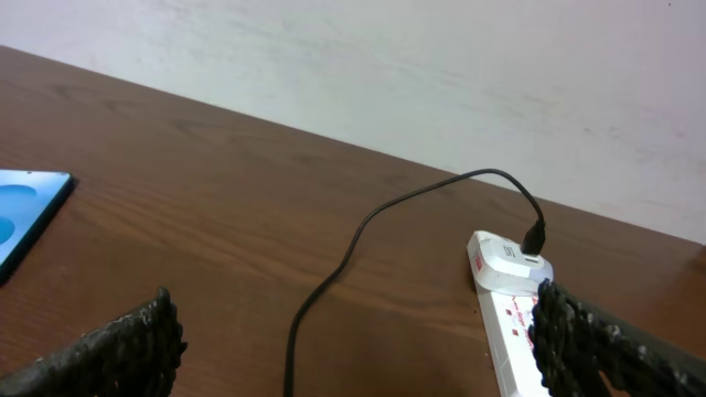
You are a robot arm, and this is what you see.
Prompt: Hey, is the phone within 520 millimetres of your fingertips right now?
Response: yes

Prompt: Would a move to the left bring the gripper in line with the black plug?
Response: no

Prompt: How far must you still advance to be level with the black plug, in mm? Reply in plain English.
Response: 218 millimetres from the fingertips.

